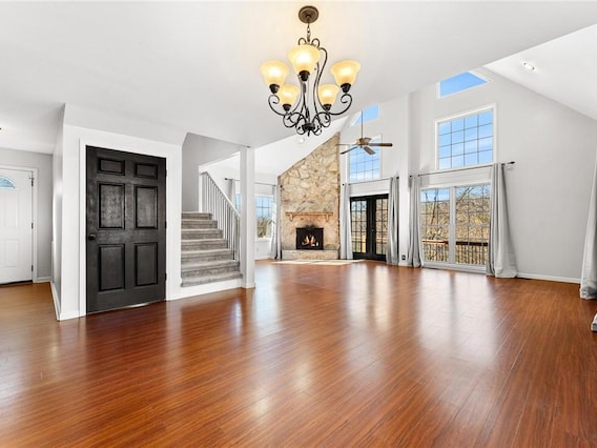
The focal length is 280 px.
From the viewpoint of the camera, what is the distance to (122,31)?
2.02m

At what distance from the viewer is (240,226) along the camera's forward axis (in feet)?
17.9

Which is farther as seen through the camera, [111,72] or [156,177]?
[156,177]

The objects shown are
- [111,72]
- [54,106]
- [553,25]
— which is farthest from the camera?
[54,106]

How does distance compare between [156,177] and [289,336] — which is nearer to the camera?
[289,336]

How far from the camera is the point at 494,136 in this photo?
671 centimetres

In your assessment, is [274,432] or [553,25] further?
[553,25]

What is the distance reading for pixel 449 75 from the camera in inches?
107

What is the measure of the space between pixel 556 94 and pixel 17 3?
742cm

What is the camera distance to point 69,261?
350cm

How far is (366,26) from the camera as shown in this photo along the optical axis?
6.55ft

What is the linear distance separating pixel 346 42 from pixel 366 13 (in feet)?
1.12

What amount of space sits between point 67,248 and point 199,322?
6.32ft

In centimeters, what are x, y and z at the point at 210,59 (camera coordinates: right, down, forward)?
(-75, -141, 240)

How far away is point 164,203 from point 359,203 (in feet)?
22.1

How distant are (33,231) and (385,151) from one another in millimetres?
8990

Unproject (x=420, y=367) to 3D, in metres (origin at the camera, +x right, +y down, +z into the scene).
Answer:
(0.99, 1.16, 2.31)

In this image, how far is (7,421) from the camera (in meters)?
1.62

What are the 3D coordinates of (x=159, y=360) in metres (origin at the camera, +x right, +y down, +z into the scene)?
(-1.20, 1.17, 2.40)

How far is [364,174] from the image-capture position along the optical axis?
941 cm

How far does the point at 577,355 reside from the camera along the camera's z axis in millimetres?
2530

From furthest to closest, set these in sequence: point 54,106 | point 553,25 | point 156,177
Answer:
point 156,177 → point 54,106 → point 553,25

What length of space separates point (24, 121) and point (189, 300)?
3449mm
